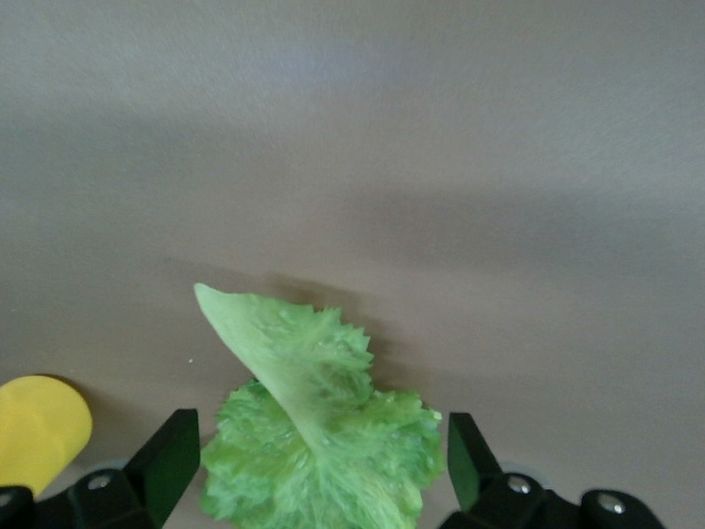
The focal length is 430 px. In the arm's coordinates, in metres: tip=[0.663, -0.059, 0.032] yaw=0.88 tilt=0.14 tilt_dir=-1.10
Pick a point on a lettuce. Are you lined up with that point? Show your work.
Lettuce: pixel (314, 449)
Going straight down, the gripper lands at: (329, 409)
Offset right in the image ≈ -0.006 m
Offset up in the image ≈ -0.019 m
Image right, in the arm's axes = (cos(yaw), sin(yaw)) = (cos(0.88), sin(0.88)) = (0.637, 0.771)
Image up, in the arm's axes = (-sin(yaw), cos(yaw)) = (-0.771, 0.637)
Move = offset right · image right + offset up · image up = -0.006 · (0.637, 0.771) + (-0.019) · (-0.771, 0.637) = (0.011, -0.017) m
Goal = tip + move = (0.663, -0.059) + (0.011, -0.017) = (0.674, -0.076) m
Length of the move = √(0.011² + (-0.017)²) = 0.02025 m
Lined up (within 0.02 m)? 0.02025 ≥ 0.02, so no
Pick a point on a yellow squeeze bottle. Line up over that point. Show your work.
Yellow squeeze bottle: pixel (45, 416)
Going straight down, the gripper lands at: (329, 409)
Offset right in the image ≈ -0.125 m
Offset up in the image ≈ -0.010 m
Image right, in the arm's axes = (cos(yaw), sin(yaw)) = (cos(0.88), sin(0.88)) = (0.637, 0.771)
Image up, in the arm's axes = (-sin(yaw), cos(yaw)) = (-0.771, 0.637)
Move = offset right · image right + offset up · image up = -0.125 · (0.637, 0.771) + (-0.010) · (-0.771, 0.637) = (-0.072, -0.103) m
Goal = tip + move = (0.663, -0.059) + (-0.072, -0.103) = (0.591, -0.162) m
Length of the move = √((-0.072)² + (-0.103)²) = 0.126 m
Lined up to begin with (within 0.02 m)? 0.126 ≥ 0.02, so no
